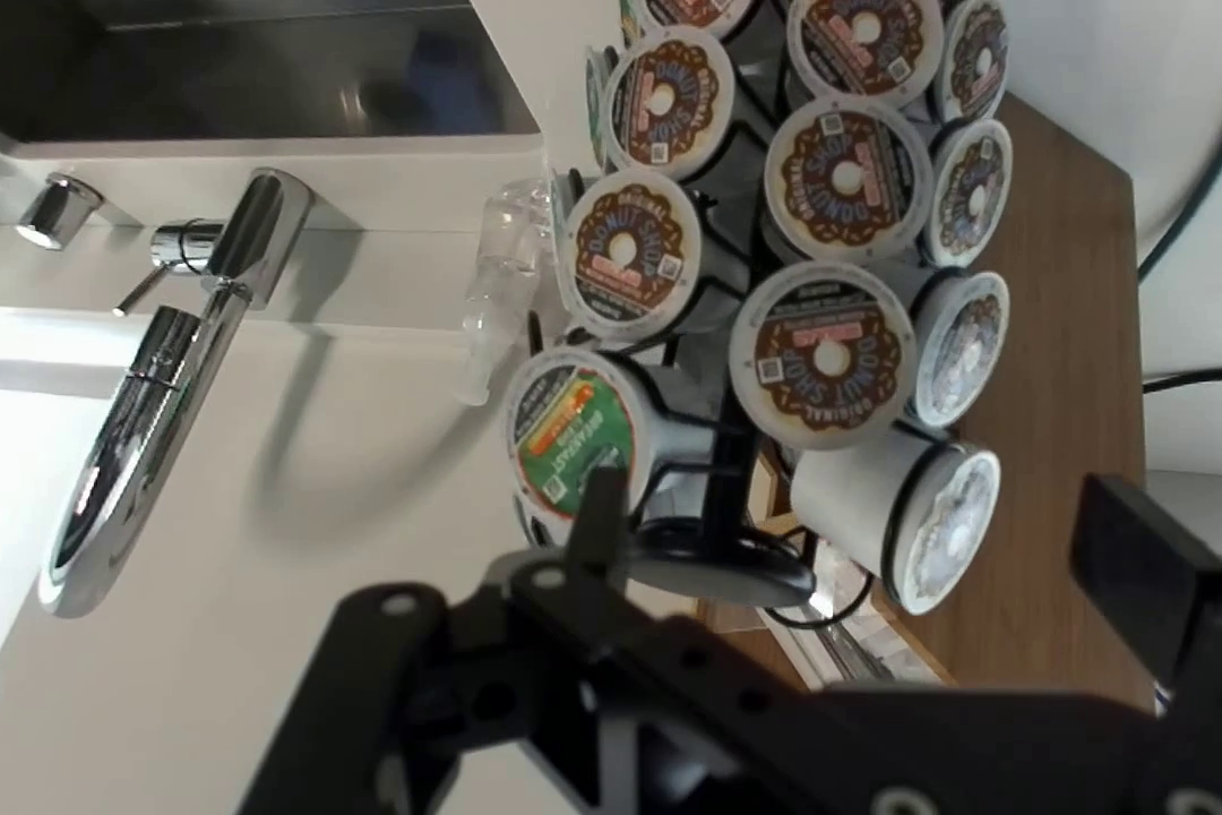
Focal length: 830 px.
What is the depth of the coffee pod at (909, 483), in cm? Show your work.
Actual span: about 4.2 cm
Edge pixels: (849, 555), (943, 443)
Apparent span = sqrt((943 - 849)^2 + (555 - 443)^2) = 146 px
Depth = focal length * actual span / apparent span = 830 * 4.2 / 146 = 23.9 cm
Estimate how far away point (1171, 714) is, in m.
0.080
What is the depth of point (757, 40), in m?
0.286
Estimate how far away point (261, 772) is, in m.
0.081
